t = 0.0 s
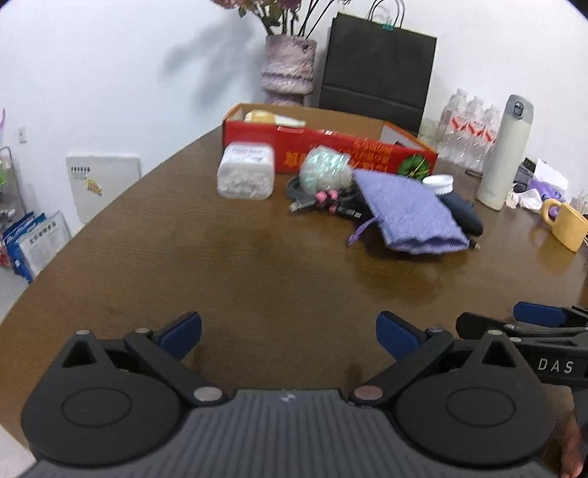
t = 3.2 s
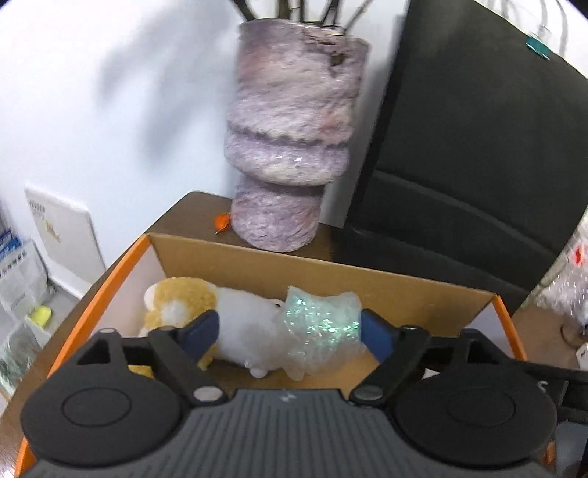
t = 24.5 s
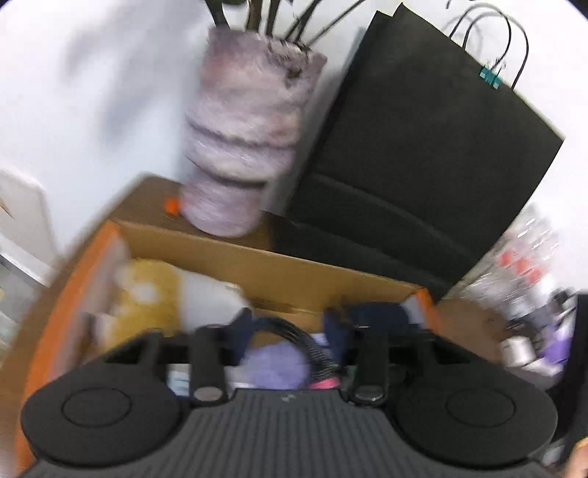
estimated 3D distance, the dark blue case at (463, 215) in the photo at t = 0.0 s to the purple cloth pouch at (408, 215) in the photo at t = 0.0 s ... 4.0 inches
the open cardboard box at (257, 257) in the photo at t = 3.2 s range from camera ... 8.0 inches
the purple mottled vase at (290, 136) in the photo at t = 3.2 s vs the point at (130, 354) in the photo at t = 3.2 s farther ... the purple mottled vase at (290, 136) in the photo at t = 3.2 s
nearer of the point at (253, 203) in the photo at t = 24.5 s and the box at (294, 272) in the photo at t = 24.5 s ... the box at (294, 272) in the photo at t = 24.5 s
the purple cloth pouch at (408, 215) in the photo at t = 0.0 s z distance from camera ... 9.2 inches
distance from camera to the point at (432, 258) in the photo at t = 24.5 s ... 12.5 inches
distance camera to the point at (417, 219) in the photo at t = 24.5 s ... 11.4 inches
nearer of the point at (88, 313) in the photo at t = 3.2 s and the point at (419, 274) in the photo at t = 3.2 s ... the point at (88, 313) in the photo at t = 3.2 s
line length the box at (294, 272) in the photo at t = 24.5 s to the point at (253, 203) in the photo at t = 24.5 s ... 4.5 inches
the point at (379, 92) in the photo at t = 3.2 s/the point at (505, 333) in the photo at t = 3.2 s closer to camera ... the point at (505, 333) in the photo at t = 3.2 s
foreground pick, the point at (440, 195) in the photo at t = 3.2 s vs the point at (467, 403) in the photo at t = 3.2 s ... the point at (467, 403) in the photo at t = 3.2 s
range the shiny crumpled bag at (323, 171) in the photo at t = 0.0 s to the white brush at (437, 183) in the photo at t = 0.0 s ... 5.7 inches
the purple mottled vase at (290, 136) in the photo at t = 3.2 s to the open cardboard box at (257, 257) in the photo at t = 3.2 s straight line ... 4.0 inches
